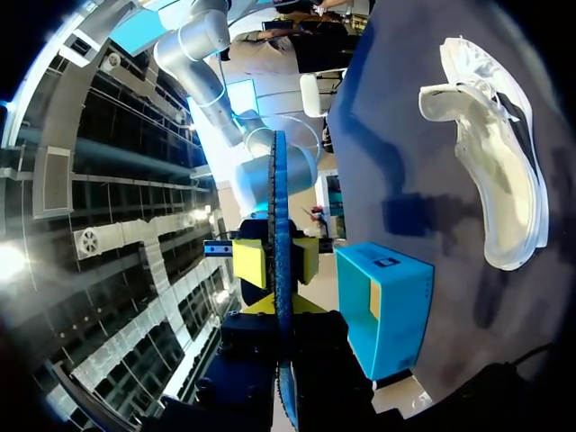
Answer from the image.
> Tell me which of the point at 263,107 and the insole at 281,207 sits nearer to the lens.
the insole at 281,207
> checking depth order, the point at 187,131 or the point at 329,192 nearer the camera?
the point at 329,192
> Work out which of the point at 369,240 and the point at 202,314 is closer to the camera.
the point at 369,240
> How far is the point at 340,184 to the insole at 281,207 in metres?
0.92 meters
